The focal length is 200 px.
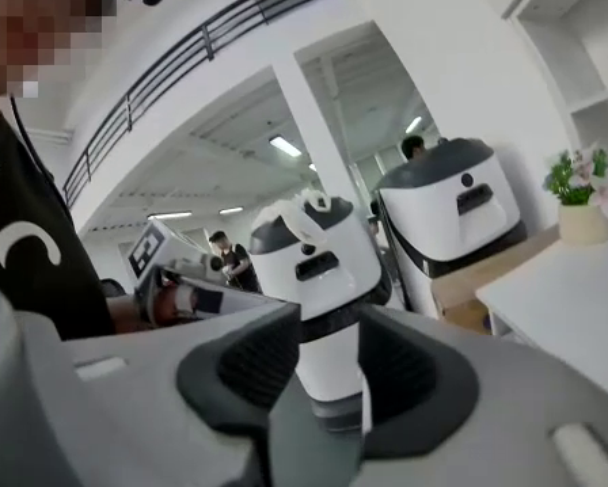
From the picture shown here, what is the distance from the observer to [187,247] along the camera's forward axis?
0.218 metres

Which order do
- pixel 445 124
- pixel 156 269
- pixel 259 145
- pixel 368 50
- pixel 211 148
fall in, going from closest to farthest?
pixel 156 269
pixel 445 124
pixel 368 50
pixel 211 148
pixel 259 145

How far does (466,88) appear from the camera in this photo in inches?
26.09

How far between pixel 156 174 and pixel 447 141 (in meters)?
3.861

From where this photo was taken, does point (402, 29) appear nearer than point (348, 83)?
Yes

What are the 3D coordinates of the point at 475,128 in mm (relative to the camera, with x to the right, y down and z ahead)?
(936, -596, 768)

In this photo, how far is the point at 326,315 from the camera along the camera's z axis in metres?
0.827

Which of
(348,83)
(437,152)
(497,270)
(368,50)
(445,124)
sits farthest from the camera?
(348,83)

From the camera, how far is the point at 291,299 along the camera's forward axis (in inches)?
32.55

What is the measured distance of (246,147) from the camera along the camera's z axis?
3.294 m

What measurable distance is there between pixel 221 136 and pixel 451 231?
3.148 meters

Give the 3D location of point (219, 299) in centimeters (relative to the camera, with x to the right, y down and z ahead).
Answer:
(-7.5, 5.0, 17.9)

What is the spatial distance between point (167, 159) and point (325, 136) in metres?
2.577

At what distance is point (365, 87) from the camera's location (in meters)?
2.525

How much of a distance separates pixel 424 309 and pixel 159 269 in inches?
38.21

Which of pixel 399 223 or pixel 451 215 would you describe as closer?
pixel 451 215

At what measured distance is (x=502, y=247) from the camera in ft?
2.017

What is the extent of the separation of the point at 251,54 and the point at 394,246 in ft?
6.715

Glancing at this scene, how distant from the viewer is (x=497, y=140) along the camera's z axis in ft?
2.141

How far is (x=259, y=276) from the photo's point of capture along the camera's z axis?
870 mm

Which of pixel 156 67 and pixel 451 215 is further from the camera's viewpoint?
pixel 156 67

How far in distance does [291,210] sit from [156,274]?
613 mm

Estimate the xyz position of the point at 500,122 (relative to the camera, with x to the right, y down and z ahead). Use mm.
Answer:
(893, -514, 576)
